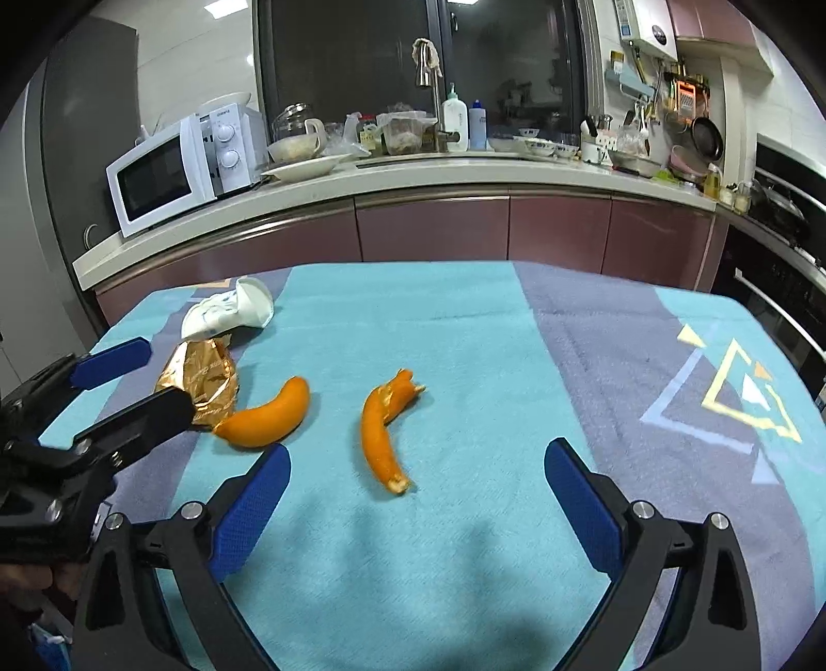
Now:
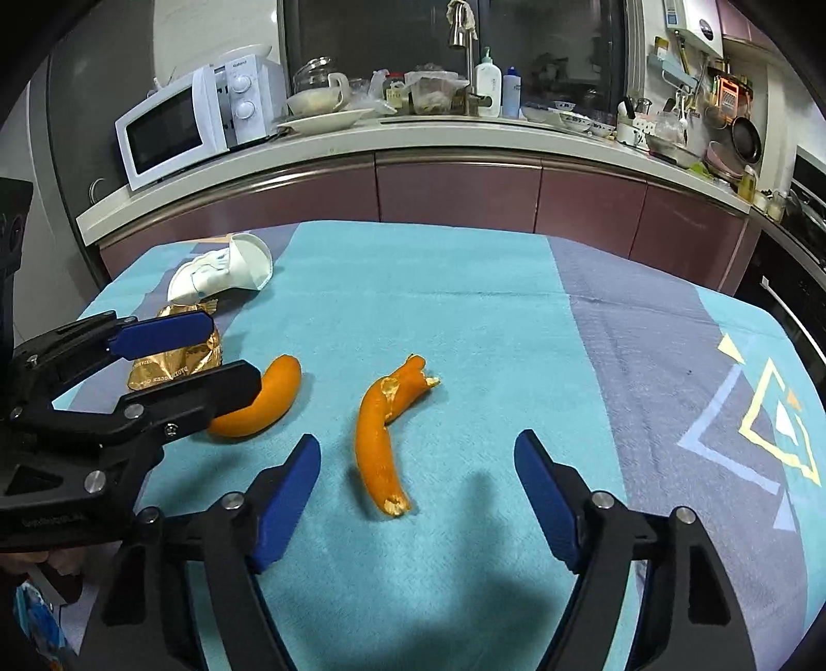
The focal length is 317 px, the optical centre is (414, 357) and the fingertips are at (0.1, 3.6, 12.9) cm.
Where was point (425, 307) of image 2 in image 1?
[410, 331]
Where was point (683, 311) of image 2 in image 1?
[643, 310]
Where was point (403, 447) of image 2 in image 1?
[400, 442]
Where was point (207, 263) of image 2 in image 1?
[215, 304]
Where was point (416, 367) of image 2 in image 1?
[405, 378]
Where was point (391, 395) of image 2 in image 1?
[387, 401]
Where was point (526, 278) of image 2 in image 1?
[495, 299]
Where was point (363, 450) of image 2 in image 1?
[368, 442]
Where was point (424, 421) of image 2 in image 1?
[416, 421]
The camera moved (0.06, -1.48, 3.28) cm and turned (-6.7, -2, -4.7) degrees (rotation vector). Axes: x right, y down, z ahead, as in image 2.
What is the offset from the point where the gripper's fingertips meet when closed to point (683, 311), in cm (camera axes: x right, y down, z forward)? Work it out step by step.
Same point in image 1: (643, 310)
Lens distortion: too large to triangulate
Depth by eye ≈ 19.5 cm
Right of the camera ≈ 22.9 cm
Down from the camera ≈ -3.9 cm
Offset = (right, down, depth) − fingertips = (22.9, -3.9, 19.5) − (0.1, 3.6, 12.9) = (22.8, -7.5, 6.6) cm
Between the fingers? no
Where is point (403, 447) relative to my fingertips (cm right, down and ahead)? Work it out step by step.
Same point in image 1: (400, 442)
Lens distortion: small
With the camera's turn undone = (400, 442) rotated by (6.7, 2, 4.7) degrees = (406, 402)
Disparity in y = 402 − 447 = -45 px
Pixels from centre = 402 − 357 = 45 px
Depth = (focal length × move down − pixels from centre × move ahead) ÷ disparity = (317 × (-1.48) − 45 × 3.28) ÷ (-45) = (-469.16 − 147.6) ÷ (-45) = -616.76 ÷ (-45) = 13.7 cm
Right of the camera = (x − centre x) × depth ÷ focal length = (403 − 414) × 13.7 ÷ 317 = -0.5 cm
Down from the camera = (y − centre y) × depth ÷ focal length = (447 − 357) × 13.7 ÷ 317 = 3.9 cm
Offset = (right, down, depth) − fingertips = (-0.5, 3.9, 13.7) − (0.1, 3.6, 12.9) = (-0.6, 0.3, 0.8) cm
Between the fingers? maybe
